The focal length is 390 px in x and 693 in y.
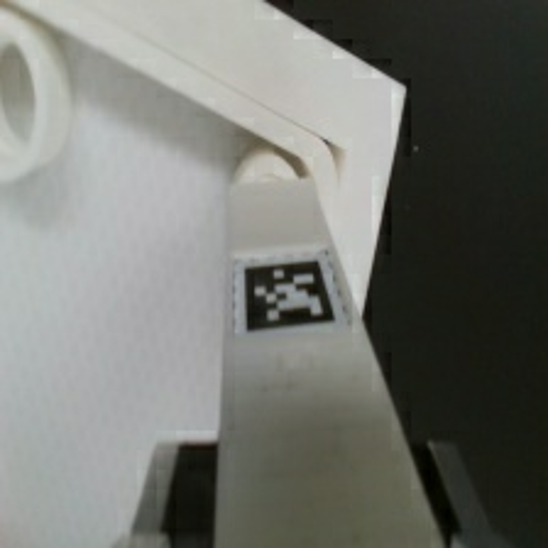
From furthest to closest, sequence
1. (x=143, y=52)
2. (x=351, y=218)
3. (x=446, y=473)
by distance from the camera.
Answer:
(x=351, y=218)
(x=143, y=52)
(x=446, y=473)

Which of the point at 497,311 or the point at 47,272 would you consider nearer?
the point at 47,272

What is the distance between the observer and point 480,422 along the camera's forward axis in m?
0.217

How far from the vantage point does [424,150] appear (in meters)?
0.190

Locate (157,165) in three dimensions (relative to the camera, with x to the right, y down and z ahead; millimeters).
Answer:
(-54, -26, 174)

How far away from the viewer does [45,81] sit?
14.3cm

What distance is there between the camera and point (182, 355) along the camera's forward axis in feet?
0.618

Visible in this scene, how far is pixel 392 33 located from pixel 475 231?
0.073 meters

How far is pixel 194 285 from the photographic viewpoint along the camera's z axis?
18.4 cm

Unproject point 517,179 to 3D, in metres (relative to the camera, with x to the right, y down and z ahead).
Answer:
(0.123, -0.026, 0.198)

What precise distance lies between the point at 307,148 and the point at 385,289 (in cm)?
7.0

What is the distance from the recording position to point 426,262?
0.199m

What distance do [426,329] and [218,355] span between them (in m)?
0.109

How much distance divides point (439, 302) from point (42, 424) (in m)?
0.200

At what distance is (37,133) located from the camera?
0.473 ft

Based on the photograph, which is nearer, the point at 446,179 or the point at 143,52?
the point at 143,52

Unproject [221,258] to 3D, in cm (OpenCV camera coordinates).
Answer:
(-2.7, -0.3, 18.4)

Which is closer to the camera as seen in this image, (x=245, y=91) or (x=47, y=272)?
(x=245, y=91)

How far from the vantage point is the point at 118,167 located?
0.564 ft

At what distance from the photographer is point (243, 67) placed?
148 millimetres

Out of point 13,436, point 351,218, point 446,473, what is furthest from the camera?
point 13,436

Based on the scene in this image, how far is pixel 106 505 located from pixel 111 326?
0.054 meters
